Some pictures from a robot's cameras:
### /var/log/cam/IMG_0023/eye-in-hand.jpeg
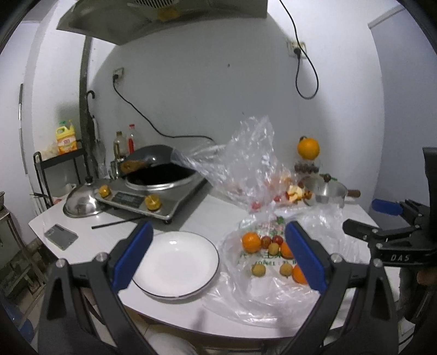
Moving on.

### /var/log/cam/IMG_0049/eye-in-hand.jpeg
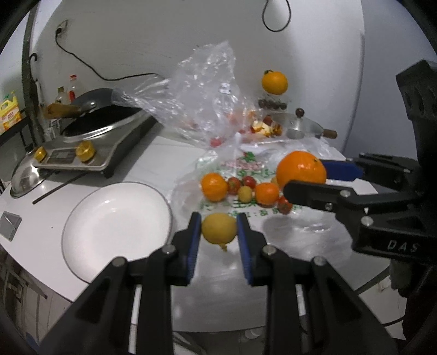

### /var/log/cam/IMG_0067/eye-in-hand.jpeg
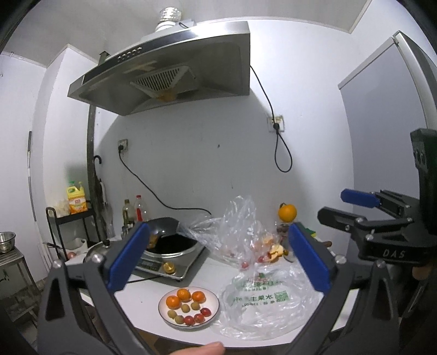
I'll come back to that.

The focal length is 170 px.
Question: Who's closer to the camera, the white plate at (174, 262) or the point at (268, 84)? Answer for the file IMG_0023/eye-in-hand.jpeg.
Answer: The white plate at (174, 262) is nearer.

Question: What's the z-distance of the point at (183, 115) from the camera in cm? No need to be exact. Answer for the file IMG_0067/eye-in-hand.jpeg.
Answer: That's 96 cm.

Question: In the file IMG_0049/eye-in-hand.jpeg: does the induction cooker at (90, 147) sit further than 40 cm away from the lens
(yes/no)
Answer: No.

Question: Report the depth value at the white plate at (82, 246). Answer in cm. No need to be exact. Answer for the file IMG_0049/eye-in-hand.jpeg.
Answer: The depth is 17 cm.

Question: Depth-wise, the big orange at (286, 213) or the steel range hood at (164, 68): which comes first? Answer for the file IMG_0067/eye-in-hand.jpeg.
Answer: I'd say the steel range hood.

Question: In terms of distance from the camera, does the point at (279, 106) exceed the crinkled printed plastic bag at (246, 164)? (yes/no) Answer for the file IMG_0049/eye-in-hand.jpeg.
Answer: Yes.

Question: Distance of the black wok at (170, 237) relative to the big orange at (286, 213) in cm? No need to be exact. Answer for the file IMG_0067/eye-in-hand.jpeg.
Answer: Estimated: 56 cm.

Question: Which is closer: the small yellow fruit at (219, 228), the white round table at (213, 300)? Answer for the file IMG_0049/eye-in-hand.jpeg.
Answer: Looks like the small yellow fruit.

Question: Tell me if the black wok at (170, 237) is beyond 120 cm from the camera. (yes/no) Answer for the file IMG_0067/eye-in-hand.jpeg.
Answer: No.

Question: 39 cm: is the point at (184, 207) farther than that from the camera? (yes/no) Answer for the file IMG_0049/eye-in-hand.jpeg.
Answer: No.

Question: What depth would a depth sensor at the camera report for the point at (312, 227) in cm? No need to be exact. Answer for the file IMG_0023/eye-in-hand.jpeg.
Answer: Looks like 34 cm.

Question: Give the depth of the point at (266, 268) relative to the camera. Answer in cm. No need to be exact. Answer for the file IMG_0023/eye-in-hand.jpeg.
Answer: Around 29 cm.

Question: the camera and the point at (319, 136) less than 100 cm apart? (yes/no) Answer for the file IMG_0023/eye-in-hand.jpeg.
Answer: Yes.

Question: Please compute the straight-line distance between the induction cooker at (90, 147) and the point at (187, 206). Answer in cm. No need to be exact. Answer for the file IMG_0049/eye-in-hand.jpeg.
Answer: 21 cm or so.

